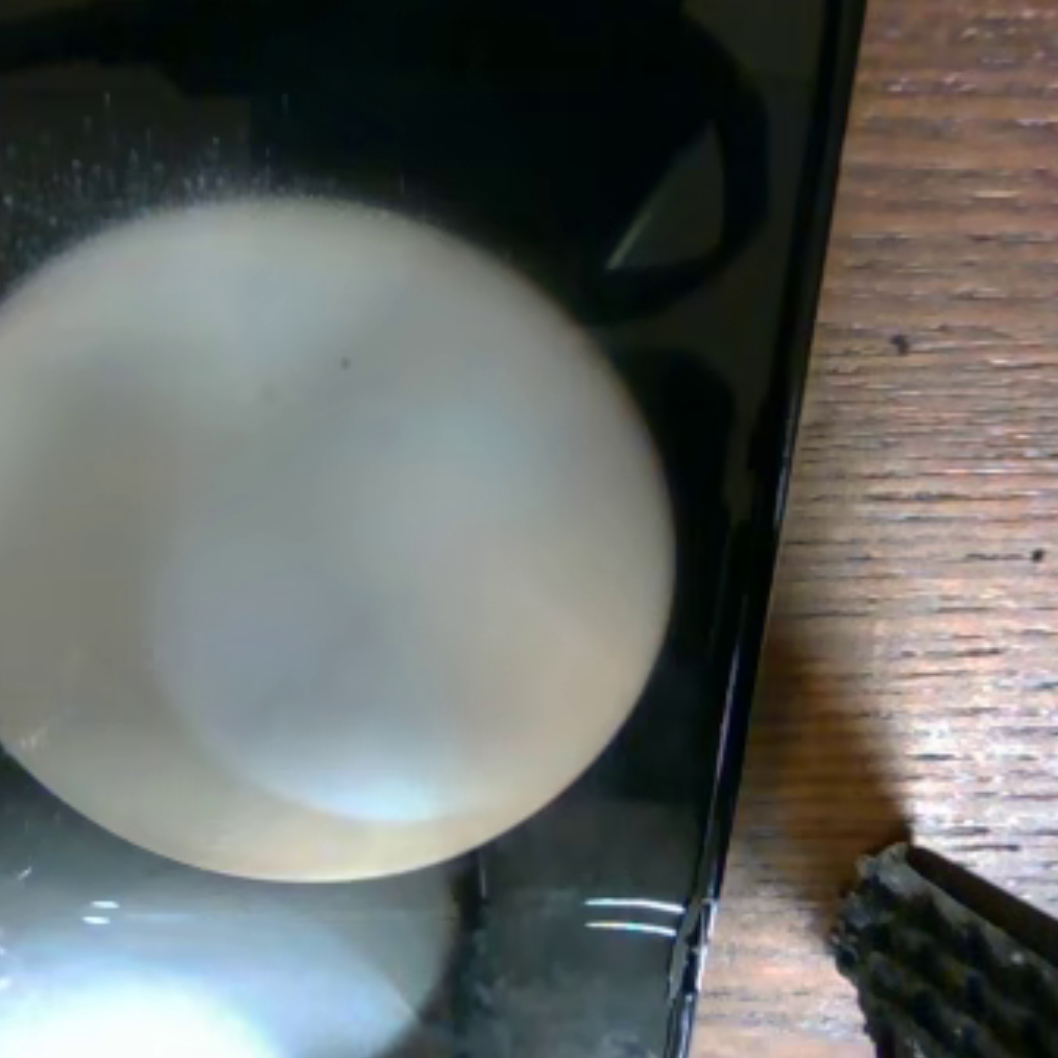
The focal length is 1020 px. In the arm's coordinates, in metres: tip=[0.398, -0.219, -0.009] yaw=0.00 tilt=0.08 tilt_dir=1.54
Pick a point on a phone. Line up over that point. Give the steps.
Phone: pixel (583, 114)
Where the gripper would land: (392, 893)
Gap right in the picture ≈ 0.012 m
Gap up in the picture ≈ 0.068 m
Picture right, in the arm's axes = (cos(yaw), sin(yaw)) = (cos(0.00), sin(0.00)) = (1.000, 0.000)
Picture up, in the arm's axes = (-sin(yaw), cos(yaw)) = (0.000, 1.000)
Move = gap right × picture right + gap up × picture up = 0.012 × (1.000, 0.000) + 0.068 × (0.000, 1.000) = (0.012, 0.068) m
Goal = tip + move = (0.398, -0.219) + (0.012, 0.068) = (0.410, -0.151) m
Length of the move = √(0.012² + 0.068²) = 0.069 m
Lined up already (within 0.02 m)? 0.069 ≥ 0.02, so no
